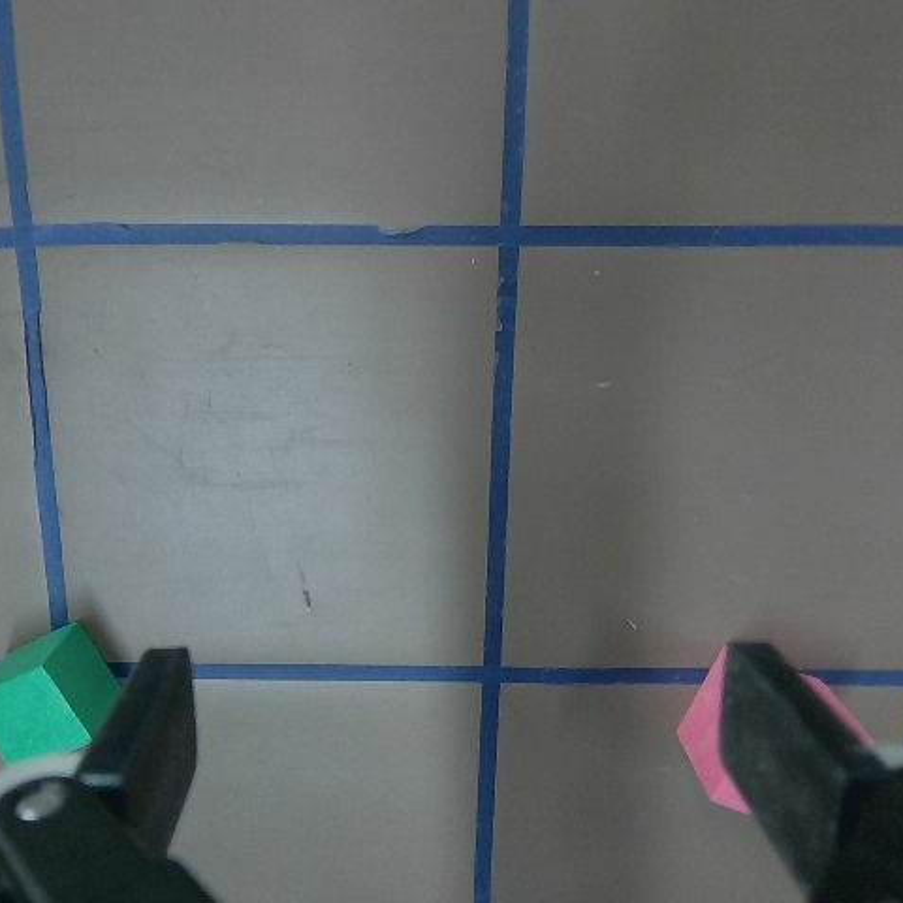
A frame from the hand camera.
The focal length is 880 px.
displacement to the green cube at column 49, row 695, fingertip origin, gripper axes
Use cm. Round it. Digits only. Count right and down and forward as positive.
[-19, +14, +25]
